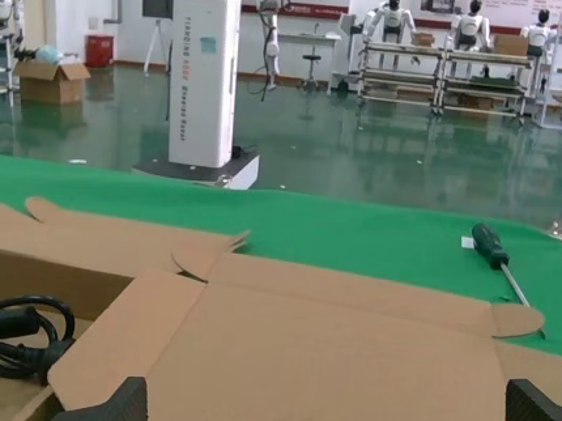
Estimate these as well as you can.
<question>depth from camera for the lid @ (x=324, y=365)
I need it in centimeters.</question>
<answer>35.3</answer>
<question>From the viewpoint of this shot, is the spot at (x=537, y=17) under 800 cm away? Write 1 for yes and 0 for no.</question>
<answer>1</answer>
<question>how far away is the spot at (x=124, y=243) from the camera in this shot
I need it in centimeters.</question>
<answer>58.8</answer>
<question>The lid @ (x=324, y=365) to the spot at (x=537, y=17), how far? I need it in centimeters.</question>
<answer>691.5</answer>
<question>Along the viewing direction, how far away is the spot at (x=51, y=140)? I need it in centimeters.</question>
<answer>400.0</answer>
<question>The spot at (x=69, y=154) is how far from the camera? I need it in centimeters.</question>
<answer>373.0</answer>
